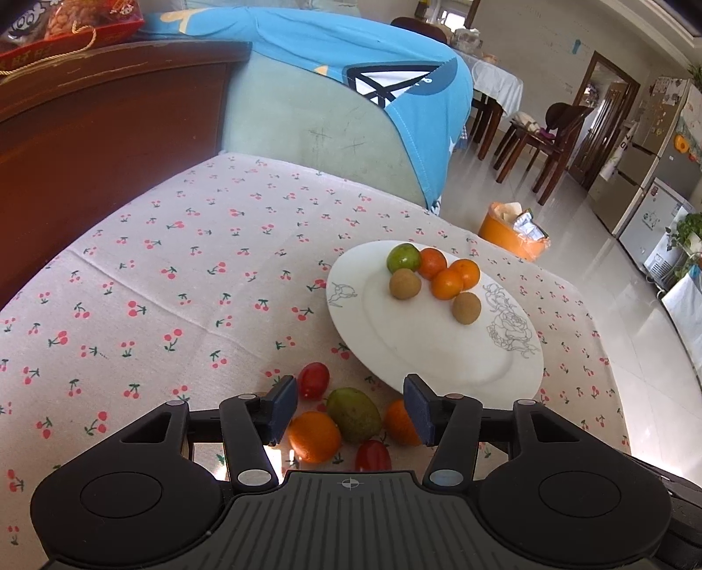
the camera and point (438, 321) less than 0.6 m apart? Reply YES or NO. YES
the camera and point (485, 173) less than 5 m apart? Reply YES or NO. YES
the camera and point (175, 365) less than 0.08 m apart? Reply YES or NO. NO
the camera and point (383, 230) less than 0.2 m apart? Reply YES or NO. NO
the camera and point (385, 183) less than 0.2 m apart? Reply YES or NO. NO
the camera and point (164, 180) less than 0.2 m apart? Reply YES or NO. NO
